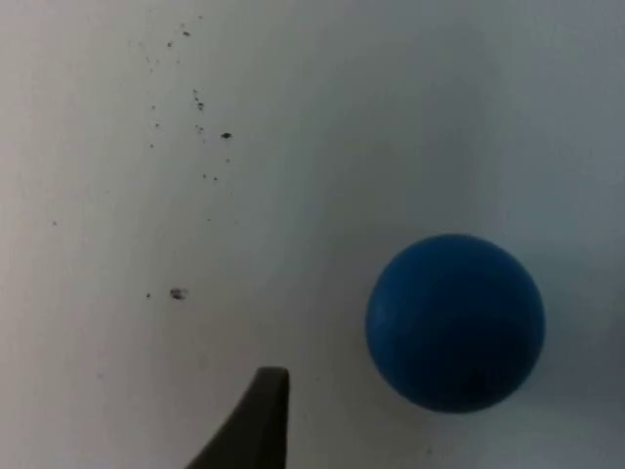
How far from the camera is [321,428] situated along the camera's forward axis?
6.99 inches

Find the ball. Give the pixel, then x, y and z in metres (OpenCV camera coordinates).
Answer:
(455, 319), at (0.033, 0.016, 0.136)

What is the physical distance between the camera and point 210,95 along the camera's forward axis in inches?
7.08

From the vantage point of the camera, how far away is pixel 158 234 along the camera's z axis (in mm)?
181

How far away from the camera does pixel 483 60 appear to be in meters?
0.174

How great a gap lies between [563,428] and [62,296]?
0.153m

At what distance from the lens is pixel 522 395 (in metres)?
0.173

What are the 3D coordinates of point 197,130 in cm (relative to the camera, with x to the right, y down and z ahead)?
(-3.4, -3.7, 18.0)

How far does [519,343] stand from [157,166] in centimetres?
11.4

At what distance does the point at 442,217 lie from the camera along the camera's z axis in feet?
0.572

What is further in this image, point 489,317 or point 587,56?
point 587,56

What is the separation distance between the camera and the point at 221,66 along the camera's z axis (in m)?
0.179

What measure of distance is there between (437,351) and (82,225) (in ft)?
0.370

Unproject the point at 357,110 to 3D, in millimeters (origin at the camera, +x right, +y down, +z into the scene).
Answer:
(14, -42, 176)

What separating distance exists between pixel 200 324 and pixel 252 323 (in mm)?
16

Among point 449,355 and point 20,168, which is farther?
point 20,168

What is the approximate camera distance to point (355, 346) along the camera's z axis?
0.177 meters
